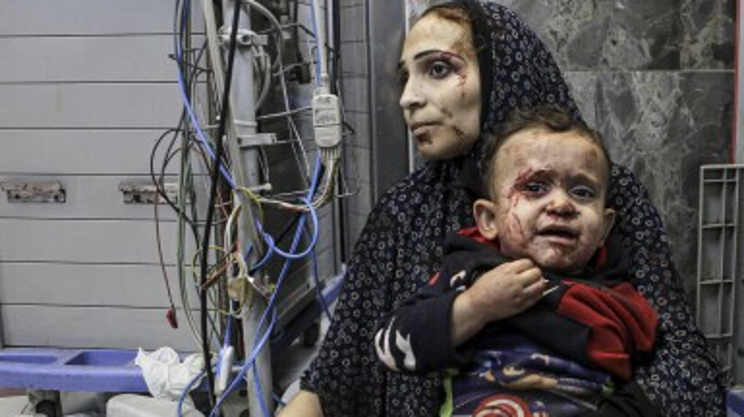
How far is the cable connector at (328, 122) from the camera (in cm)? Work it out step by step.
Edge pixels: (324, 87), (327, 149)
Physical span ≈ 10.0 cm
Span in pixels = √((327 - 324)² + (149 - 87)²) = 62 px
Focal length ≈ 950 px
Depth = focal length · physical span / span in pixels = 950 · 10.0 / 62 = 153.2 cm
